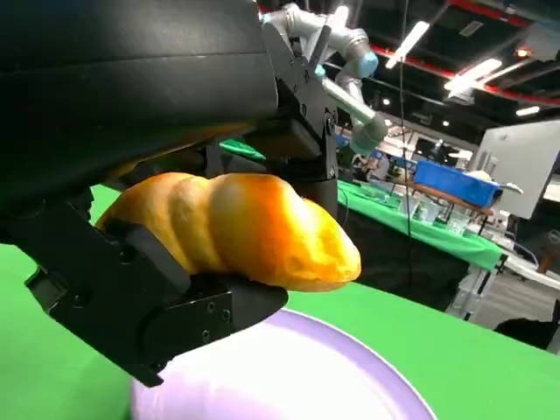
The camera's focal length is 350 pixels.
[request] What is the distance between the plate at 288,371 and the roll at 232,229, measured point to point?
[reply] 194 millimeters
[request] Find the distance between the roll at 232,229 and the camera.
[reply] 111 millimeters
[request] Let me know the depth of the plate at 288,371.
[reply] 264 millimeters
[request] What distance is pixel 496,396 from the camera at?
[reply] 337 millimeters
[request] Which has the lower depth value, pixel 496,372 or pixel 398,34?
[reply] pixel 496,372
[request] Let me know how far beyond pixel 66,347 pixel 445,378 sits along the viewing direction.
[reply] 121 millimeters
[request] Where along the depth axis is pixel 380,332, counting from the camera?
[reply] 399 millimeters
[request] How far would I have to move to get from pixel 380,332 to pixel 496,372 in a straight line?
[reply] 141 millimeters
